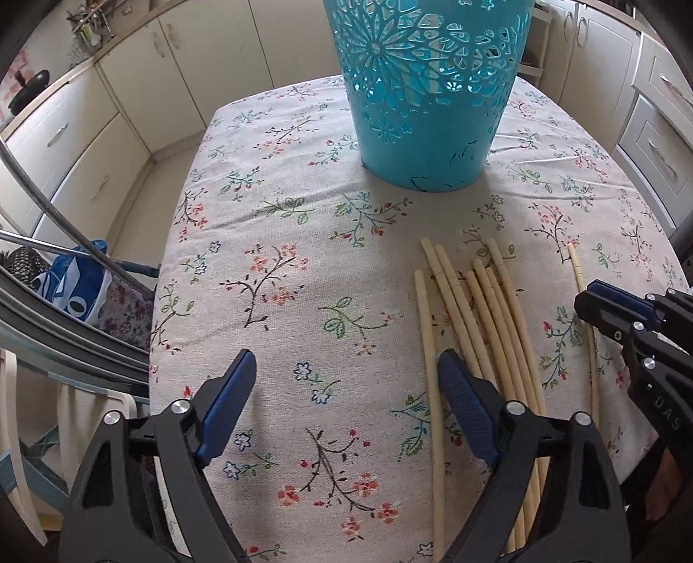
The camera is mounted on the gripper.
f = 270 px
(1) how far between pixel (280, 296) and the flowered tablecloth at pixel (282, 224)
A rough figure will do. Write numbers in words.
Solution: five centimetres
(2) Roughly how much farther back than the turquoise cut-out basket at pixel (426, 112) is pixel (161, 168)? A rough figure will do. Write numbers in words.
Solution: ninety-three centimetres
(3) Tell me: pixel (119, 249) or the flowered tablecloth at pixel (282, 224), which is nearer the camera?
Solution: the flowered tablecloth at pixel (282, 224)
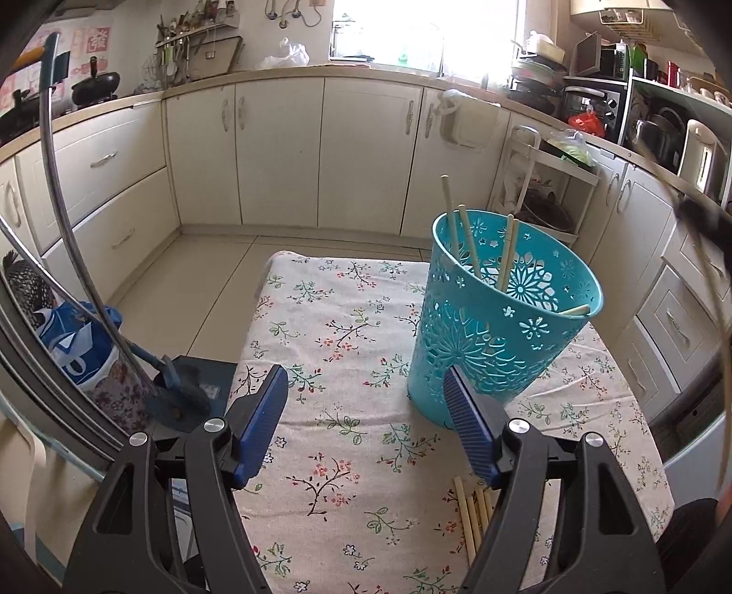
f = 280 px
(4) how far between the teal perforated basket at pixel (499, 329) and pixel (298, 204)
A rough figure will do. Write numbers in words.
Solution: one hundred eighteen centimetres
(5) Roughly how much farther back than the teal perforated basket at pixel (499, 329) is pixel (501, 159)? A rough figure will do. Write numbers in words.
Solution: eighty-four centimetres
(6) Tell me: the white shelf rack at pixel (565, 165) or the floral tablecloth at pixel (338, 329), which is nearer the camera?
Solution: the floral tablecloth
